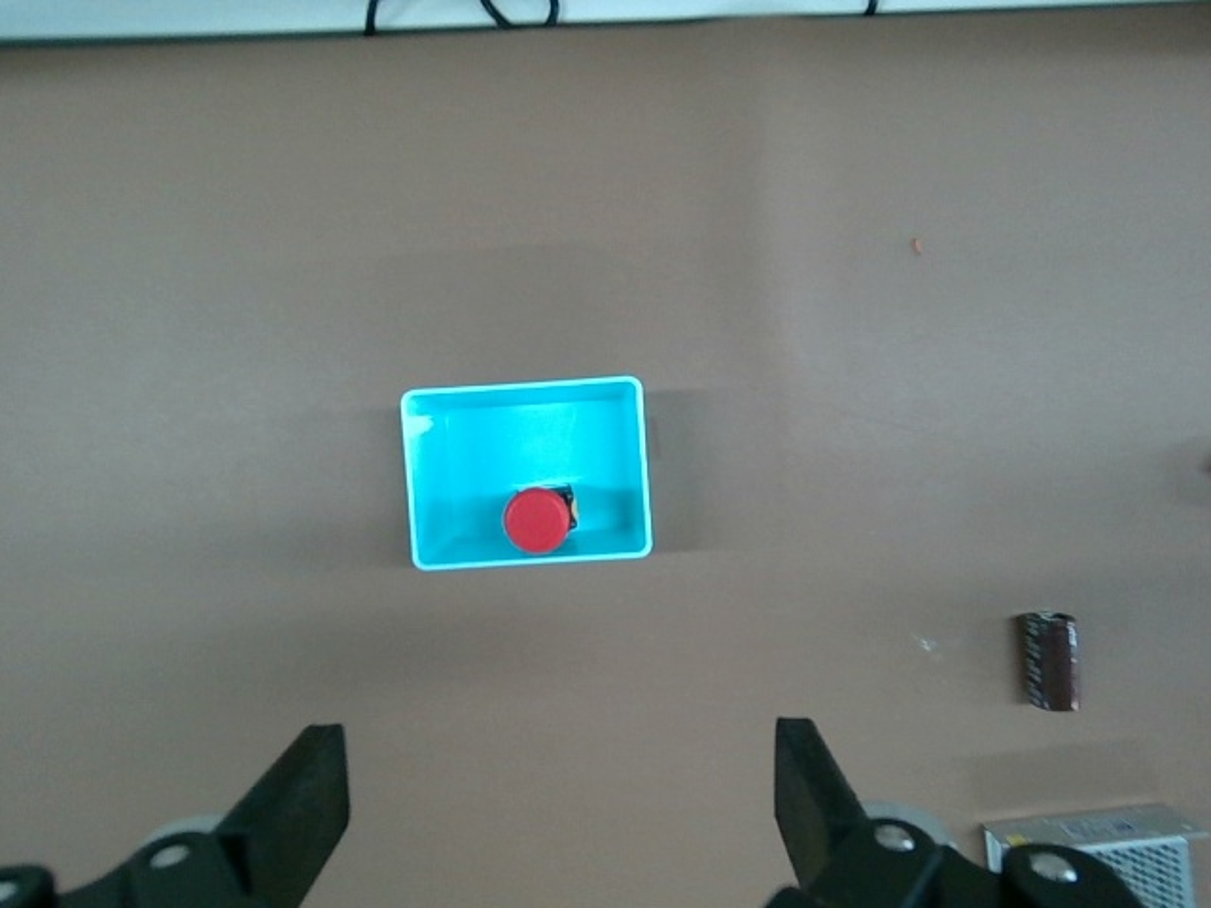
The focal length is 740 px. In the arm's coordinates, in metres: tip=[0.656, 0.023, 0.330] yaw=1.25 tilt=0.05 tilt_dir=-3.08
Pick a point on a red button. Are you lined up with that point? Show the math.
Red button: pixel (536, 515)
Spot straight below the gripper: (604, 542)
Error right in the image ≈ -0.039 m
Error up in the image ≈ 0.021 m
Image right, in the arm's axes = (cos(yaw), sin(yaw)) = (cos(1.25), sin(1.25)) = (0.315, 0.949)
Image up, in the arm's axes = (-sin(yaw), cos(yaw)) = (-0.949, 0.315)
Move = error right * image right + error up * image up = -0.039 * (0.315, 0.949) + 0.021 * (-0.949, 0.315) = (-0.032, -0.030) m
Goal = tip + move = (0.656, 0.023) + (-0.032, -0.030) = (0.624, -0.007) m
Distance to move = sqrt((-0.032)^2 + (-0.030)^2) = 0.044 m
Lined up (within 0.02 m)? 0.044 >= 0.02, so no
